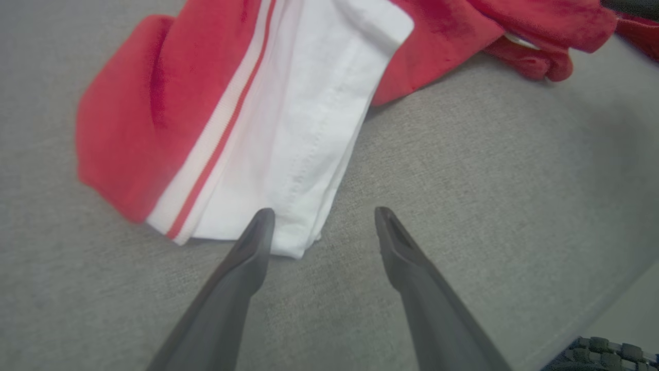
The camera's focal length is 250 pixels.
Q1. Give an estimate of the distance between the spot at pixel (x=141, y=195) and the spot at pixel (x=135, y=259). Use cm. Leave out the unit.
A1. 3.3

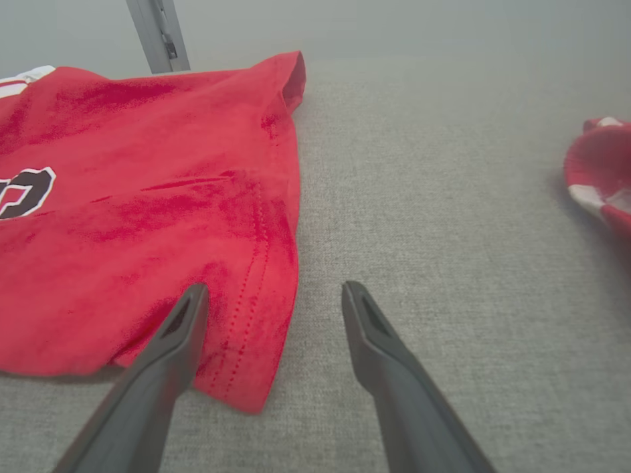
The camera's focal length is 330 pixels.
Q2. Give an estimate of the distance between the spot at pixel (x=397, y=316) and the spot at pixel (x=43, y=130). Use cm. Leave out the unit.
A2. 24.9

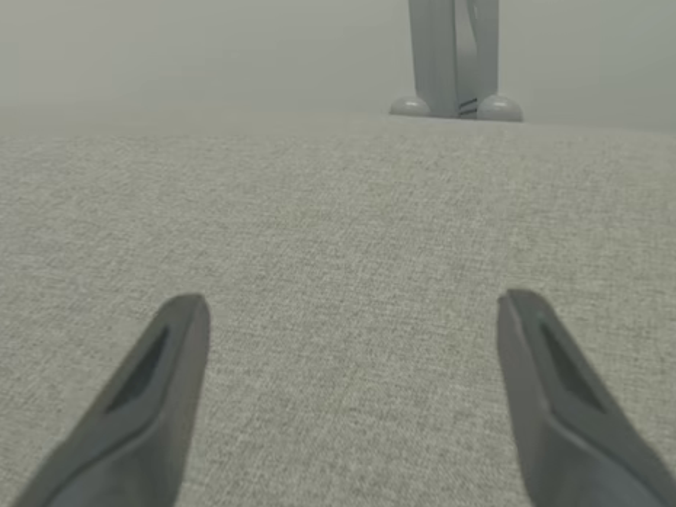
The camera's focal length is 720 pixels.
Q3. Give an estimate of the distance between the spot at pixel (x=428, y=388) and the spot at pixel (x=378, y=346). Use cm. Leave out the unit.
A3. 2.2

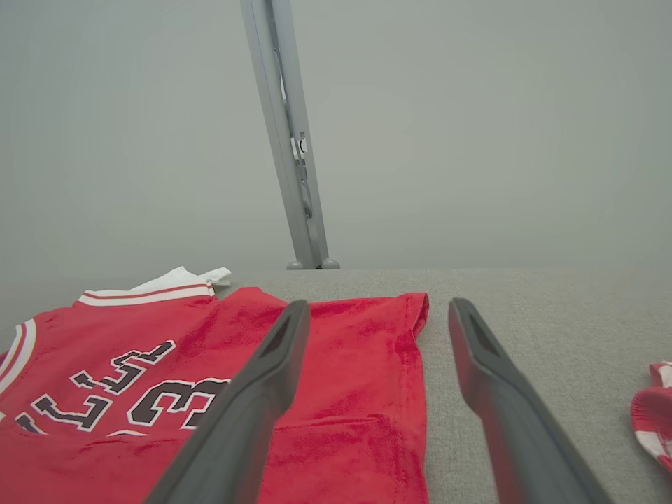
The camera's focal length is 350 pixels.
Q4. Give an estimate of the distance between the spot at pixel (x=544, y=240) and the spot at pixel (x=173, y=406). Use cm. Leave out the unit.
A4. 66.2

